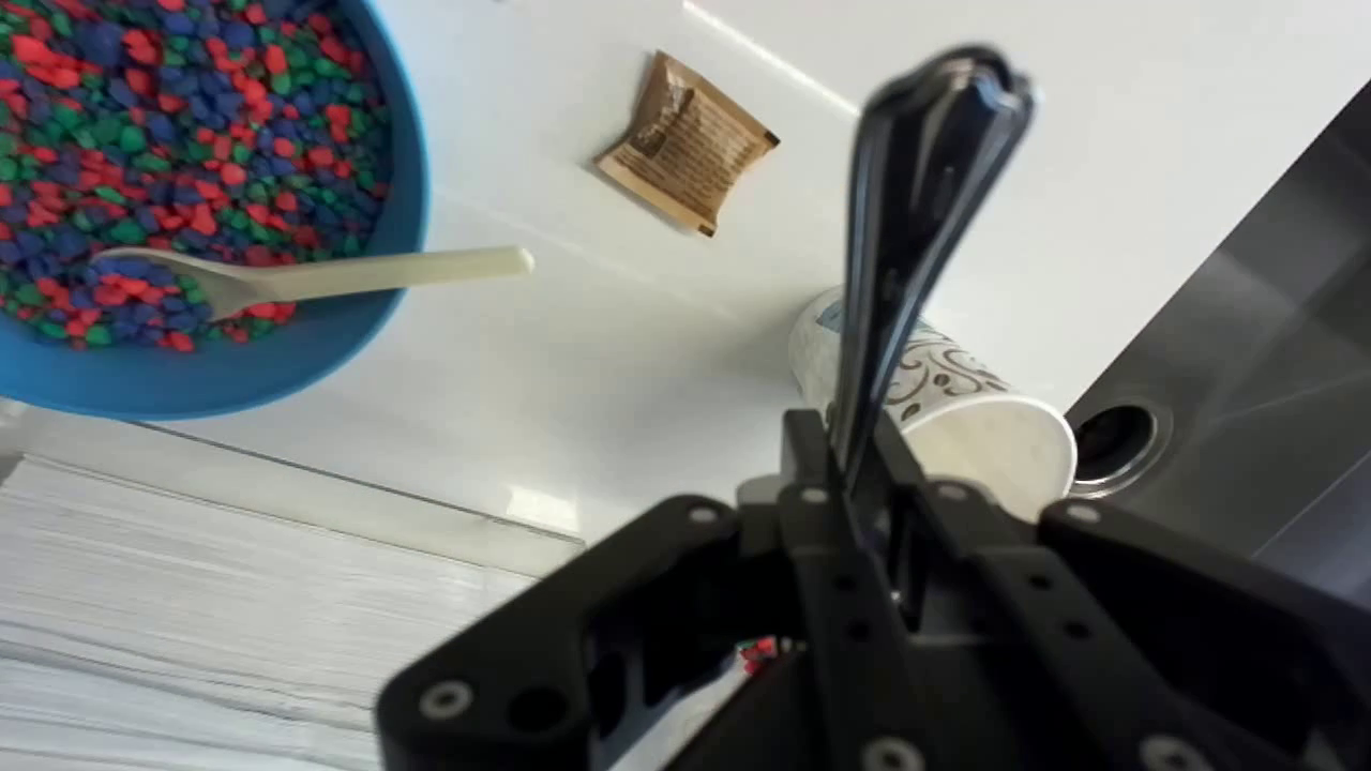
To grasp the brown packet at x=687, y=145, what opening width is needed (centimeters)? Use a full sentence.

The brown packet at x=687, y=145 is approximately 4.7 cm in width.

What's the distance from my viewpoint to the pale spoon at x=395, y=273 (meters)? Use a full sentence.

The distance between the lens and the pale spoon at x=395, y=273 is 0.239 m.

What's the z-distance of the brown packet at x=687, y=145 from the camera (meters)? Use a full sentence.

The distance from the camera to the brown packet at x=687, y=145 is 0.300 m.

